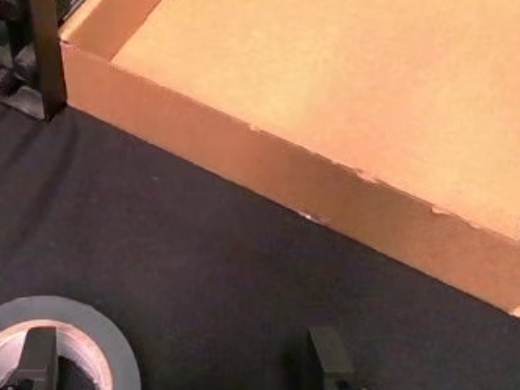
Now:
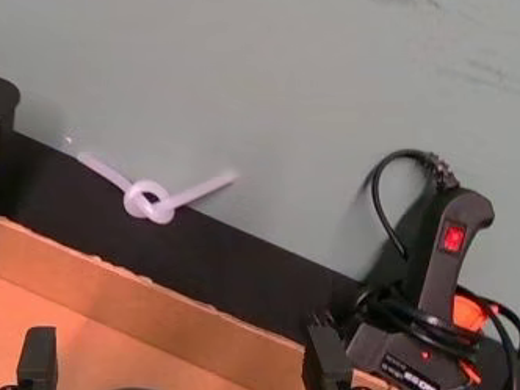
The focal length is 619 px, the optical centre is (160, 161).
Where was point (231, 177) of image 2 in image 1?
out of view
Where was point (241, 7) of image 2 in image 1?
out of view
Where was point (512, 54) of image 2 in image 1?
out of view
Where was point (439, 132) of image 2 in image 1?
out of view
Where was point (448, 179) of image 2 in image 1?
out of view
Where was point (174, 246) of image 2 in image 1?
out of view
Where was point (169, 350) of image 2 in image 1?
out of view
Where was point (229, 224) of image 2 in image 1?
out of view
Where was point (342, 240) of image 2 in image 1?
out of view
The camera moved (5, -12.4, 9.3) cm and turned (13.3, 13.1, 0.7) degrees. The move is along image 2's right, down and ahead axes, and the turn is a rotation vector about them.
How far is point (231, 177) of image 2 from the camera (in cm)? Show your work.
In image 1: out of view, so can't triangulate
Depth by eye ≈ 35.0 cm
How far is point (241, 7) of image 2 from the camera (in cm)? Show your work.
In image 1: out of view, so can't triangulate
Depth by eye ≈ 29.4 cm
